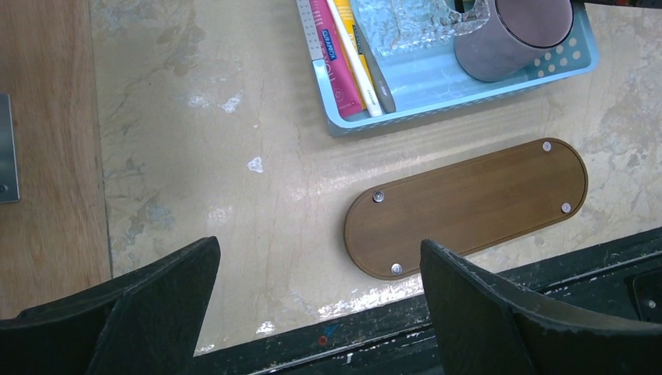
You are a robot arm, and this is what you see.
[request] Is the spot at pixel (125, 98) more in the foreground than the spot at pixel (574, 119)?
[reply] yes
[request] Is the spot at pixel (389, 153) more in the foreground than the spot at pixel (628, 176)?
[reply] yes
[request] Is the spot at pixel (160, 355) more in the foreground than the spot at pixel (325, 260)?
[reply] yes
[request] The spot at pixel (297, 91) is how far from the camera?
[reply] Relative to the camera, the spot at pixel (297, 91) sits at a depth of 14.7in.
[request] Kindly provide the distance between the spot at pixel (628, 176) and the spot at pixel (389, 153).
[reply] The spot at pixel (389, 153) lies at a distance from the spot at pixel (628, 176) of about 13.3in.
[request] Find the real distance, not the image one, between the spot at pixel (160, 355) and the spot at pixel (325, 260).
[reply] The distance separating the spot at pixel (160, 355) and the spot at pixel (325, 260) is roughly 10.8in.
